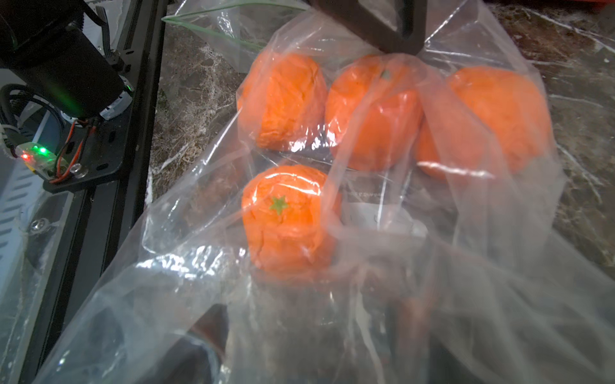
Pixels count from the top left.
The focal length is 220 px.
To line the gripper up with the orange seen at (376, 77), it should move 0.043 m right and 0.087 m up.
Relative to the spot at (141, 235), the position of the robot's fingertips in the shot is lower.
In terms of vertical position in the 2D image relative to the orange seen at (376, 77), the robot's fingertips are further down.
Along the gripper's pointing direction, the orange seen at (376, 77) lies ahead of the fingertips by 0.090 m.
